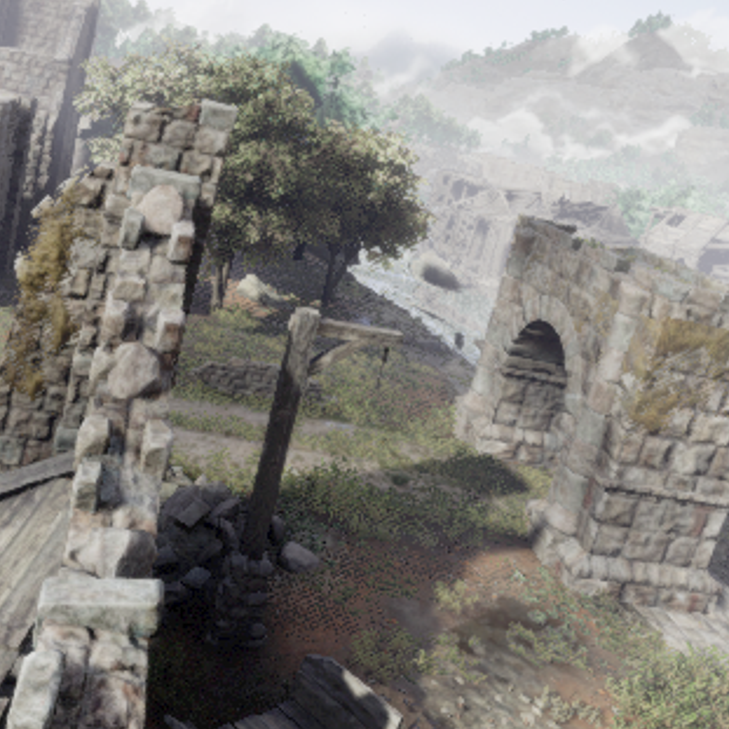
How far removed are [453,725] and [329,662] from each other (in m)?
2.32

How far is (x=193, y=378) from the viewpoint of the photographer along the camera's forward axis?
19.4m

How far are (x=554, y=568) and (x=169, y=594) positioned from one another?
7456 mm

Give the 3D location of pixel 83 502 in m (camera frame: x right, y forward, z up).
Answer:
(-2.39, 6.62, -1.12)

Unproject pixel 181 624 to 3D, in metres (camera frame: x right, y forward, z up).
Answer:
(-2.56, 11.15, -3.53)

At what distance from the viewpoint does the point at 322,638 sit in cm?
1160

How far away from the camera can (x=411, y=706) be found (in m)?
10.6

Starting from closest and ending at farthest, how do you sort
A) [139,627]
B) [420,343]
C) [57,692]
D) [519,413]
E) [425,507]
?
1. [57,692]
2. [139,627]
3. [425,507]
4. [519,413]
5. [420,343]

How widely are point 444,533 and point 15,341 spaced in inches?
349

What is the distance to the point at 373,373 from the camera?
80.3 feet

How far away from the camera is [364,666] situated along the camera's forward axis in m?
11.0

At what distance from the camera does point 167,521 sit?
12996 mm

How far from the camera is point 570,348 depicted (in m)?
16.0

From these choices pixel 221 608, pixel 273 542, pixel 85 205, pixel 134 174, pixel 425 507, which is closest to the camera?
pixel 134 174

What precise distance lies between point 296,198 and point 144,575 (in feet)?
64.8

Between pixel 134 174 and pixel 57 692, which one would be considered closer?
pixel 57 692

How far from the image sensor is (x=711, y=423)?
14.1 m

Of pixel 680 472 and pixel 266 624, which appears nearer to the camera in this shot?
pixel 266 624

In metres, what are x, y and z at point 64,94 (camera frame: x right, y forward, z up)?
(-15.70, 37.45, 14.17)

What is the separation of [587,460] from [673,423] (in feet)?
5.70

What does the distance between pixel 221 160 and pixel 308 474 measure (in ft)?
27.1

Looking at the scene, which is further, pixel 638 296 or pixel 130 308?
pixel 638 296

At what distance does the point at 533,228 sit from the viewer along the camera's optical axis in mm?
19118
